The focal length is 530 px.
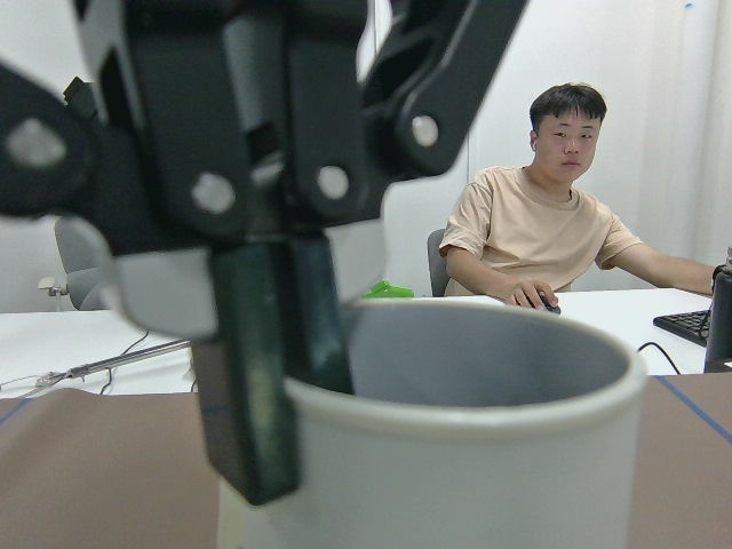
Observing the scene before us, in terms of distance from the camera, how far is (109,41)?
8.5 cm

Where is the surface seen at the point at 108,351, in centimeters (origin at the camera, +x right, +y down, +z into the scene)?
(-53.0, 16.1, 108.0)

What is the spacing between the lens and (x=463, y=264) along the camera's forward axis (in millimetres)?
1460

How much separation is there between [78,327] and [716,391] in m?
1.249

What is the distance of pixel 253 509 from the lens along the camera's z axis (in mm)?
102

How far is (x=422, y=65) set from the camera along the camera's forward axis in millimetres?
115

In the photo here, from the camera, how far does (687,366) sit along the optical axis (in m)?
0.928

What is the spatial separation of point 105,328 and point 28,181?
1280mm

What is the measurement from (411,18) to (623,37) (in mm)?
2729

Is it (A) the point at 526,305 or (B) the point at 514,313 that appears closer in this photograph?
(B) the point at 514,313

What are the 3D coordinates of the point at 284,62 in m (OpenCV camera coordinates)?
(-0.015, -0.038, 0.095)

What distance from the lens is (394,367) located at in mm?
159

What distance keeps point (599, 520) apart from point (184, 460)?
1.679ft

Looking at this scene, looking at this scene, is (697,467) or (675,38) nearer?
(697,467)

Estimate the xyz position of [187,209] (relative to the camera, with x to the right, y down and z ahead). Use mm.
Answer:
(-29, -10, 84)

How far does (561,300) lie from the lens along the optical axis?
131.1cm

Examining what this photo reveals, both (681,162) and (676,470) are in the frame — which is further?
(681,162)

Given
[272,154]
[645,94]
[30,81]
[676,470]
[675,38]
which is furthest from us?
[645,94]

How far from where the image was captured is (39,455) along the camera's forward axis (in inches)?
21.42

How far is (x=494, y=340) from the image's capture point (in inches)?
6.04

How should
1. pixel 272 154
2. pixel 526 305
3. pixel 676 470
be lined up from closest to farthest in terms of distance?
pixel 272 154 → pixel 676 470 → pixel 526 305

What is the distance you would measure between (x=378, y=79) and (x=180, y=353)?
1.021m

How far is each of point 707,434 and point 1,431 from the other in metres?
0.761
